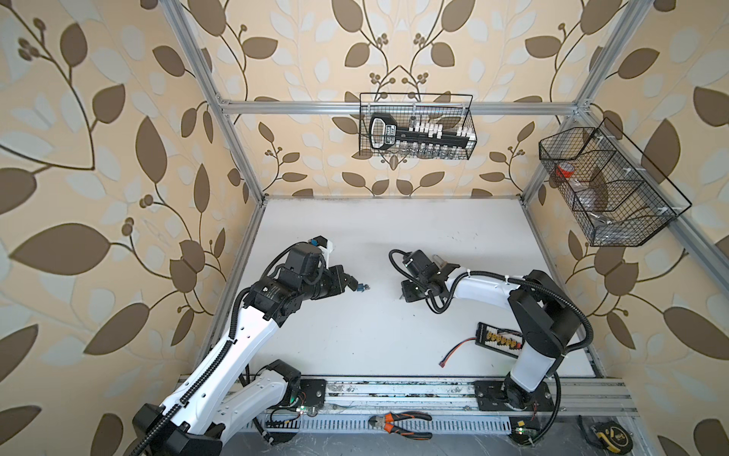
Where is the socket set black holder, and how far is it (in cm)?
(426, 136), 84.0 cm
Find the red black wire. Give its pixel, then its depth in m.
(451, 352), 0.823 m
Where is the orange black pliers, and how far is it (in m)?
(385, 421), 0.703 m
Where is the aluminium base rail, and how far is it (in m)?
(447, 406), 0.741 m
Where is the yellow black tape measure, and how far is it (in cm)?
(614, 437), 66.5 cm
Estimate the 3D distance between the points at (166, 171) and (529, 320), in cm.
90.5
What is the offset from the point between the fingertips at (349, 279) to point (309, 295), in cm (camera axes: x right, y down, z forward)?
-6.9, 0.3, -15.3
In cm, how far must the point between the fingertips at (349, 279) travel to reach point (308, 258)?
21.2
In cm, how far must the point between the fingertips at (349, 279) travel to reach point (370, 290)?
22.7
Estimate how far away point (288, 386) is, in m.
0.64
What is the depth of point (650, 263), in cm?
70.8
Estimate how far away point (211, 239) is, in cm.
93.8
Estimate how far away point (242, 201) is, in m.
1.16
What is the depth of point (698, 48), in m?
0.60
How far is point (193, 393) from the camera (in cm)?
40.2
